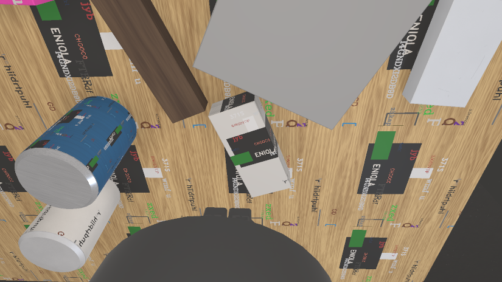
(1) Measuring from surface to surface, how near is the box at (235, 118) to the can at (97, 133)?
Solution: 9.6 centimeters
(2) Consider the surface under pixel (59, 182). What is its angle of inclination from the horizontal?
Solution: 0 deg
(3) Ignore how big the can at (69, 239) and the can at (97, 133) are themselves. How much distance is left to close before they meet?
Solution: 4.8 centimeters
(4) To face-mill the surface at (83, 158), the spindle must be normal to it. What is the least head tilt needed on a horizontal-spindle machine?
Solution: 0 deg
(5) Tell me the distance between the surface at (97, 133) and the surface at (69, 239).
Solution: 12.9 centimeters
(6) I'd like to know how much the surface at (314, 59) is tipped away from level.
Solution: 0 deg
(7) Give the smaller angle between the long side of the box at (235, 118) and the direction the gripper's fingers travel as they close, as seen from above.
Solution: 67 deg
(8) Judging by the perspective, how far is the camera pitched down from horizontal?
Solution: 56 deg
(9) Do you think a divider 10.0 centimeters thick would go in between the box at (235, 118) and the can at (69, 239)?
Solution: Yes
